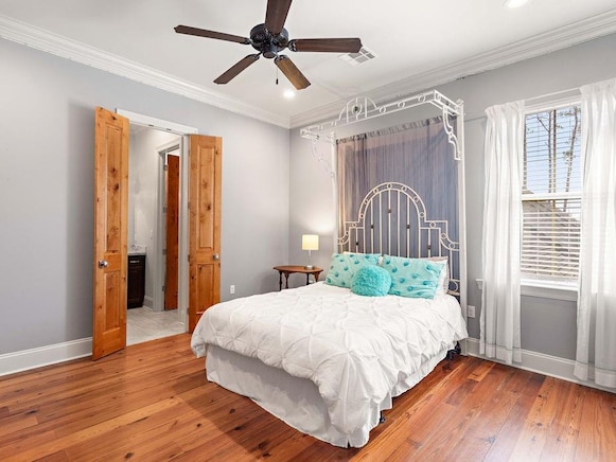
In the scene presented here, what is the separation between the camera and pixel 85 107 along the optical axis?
10.7ft

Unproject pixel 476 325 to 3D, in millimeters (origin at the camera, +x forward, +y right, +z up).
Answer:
(3423, 1673, -946)

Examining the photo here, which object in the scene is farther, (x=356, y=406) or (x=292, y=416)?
(x=292, y=416)

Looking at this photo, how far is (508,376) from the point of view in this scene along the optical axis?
2.99 meters

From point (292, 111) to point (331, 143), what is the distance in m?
0.87

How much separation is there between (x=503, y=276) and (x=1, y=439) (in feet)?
12.9

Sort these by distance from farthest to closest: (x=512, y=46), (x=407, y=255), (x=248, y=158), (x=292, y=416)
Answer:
(x=248, y=158), (x=407, y=255), (x=512, y=46), (x=292, y=416)

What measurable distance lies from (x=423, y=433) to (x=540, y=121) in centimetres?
284

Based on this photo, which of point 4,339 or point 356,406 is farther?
point 4,339

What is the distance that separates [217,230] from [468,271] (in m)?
2.90

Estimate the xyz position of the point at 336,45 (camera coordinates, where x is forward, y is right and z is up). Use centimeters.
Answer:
(233, 19, 128)

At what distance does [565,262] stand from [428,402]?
1.76 meters

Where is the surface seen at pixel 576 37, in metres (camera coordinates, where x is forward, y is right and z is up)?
(2.90, 2.24, 1.62)

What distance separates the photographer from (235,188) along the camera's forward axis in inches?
181

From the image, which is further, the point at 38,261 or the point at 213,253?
the point at 213,253

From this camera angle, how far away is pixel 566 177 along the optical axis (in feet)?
9.92

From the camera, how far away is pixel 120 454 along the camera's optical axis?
6.12 feet

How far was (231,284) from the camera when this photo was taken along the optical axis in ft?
15.0

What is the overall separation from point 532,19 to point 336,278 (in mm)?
2869

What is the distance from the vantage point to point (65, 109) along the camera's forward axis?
3137 millimetres

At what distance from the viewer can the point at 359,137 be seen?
4298 mm

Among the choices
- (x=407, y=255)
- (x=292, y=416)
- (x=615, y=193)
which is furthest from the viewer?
(x=407, y=255)

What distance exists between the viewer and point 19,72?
2.88 meters
